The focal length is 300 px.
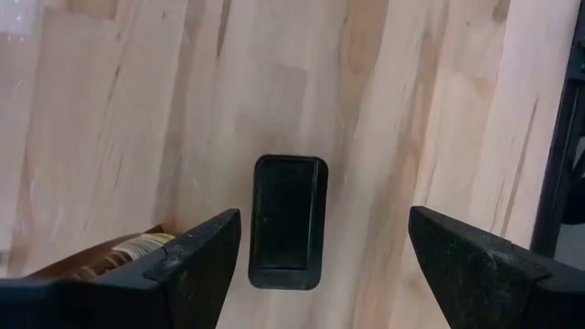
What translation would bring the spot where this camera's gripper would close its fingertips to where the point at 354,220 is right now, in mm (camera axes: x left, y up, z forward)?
(-32, -19, 102)

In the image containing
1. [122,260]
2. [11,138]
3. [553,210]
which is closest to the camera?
[122,260]

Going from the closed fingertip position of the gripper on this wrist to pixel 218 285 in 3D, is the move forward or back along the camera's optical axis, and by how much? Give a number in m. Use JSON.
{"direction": "back", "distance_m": 0.025}

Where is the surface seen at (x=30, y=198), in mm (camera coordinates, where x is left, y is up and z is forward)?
(175, -21, 193)

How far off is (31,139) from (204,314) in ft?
0.65

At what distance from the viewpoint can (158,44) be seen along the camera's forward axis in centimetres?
19.4

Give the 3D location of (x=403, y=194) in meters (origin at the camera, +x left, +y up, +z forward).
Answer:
(-0.078, -0.020, 0.213)

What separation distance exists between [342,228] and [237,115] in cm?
10.8

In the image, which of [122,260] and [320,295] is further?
[320,295]

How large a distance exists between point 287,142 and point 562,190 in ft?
0.69

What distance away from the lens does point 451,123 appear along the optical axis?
21.3 cm

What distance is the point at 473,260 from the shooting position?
7.2 centimetres

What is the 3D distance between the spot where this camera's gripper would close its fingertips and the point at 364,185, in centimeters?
10.8

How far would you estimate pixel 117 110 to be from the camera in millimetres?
194

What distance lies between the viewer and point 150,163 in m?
0.20

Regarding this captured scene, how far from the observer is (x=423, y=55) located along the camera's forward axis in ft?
0.68

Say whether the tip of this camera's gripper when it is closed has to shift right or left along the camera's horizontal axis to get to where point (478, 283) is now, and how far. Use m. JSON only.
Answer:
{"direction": "right", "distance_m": 0.034}

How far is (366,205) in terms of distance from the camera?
21.1cm

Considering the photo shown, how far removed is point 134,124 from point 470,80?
0.24 m

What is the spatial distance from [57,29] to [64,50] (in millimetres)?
14

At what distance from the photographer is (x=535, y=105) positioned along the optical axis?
21.7 centimetres

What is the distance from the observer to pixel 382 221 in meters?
0.21

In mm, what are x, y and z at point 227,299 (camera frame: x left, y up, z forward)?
(48, -93, 208)

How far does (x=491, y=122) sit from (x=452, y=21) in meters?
0.08

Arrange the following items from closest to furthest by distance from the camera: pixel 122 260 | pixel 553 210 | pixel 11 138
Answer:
pixel 122 260
pixel 11 138
pixel 553 210

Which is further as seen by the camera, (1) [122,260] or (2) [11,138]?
(2) [11,138]

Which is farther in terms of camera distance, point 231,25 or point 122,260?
point 231,25
